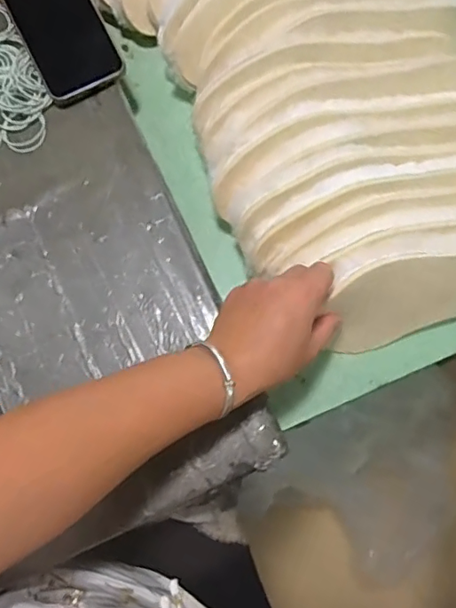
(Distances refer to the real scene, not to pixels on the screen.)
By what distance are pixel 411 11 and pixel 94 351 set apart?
437mm

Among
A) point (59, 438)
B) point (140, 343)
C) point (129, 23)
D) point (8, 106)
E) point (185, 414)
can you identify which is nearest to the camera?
point (59, 438)

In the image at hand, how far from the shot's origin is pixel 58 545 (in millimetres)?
420

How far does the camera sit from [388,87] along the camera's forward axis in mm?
489

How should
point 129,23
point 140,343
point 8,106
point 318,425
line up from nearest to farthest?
1. point 140,343
2. point 8,106
3. point 129,23
4. point 318,425

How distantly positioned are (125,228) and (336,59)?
0.245 metres

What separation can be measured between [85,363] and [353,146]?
0.295 m

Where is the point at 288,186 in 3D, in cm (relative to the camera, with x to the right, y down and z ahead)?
(5.1, -9.8, 44.2)

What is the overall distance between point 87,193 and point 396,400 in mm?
734

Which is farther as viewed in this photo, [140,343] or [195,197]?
[195,197]

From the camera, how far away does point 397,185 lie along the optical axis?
44.8cm

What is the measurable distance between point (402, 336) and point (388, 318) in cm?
3.1

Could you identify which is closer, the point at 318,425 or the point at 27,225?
the point at 27,225

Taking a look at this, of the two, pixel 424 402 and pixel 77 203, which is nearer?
pixel 77 203

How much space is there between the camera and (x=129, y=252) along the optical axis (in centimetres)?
46.2

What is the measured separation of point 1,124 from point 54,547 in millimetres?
377

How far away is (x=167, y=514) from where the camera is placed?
1.336 feet

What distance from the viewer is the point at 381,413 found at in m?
0.986

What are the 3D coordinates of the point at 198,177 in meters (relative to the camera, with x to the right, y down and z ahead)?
(-0.031, -0.131, 0.549)

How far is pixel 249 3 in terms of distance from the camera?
50.0cm

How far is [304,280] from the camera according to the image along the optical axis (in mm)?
393

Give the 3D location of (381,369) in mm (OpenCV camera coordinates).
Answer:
(142, 61, 481)

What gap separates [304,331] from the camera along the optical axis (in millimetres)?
386
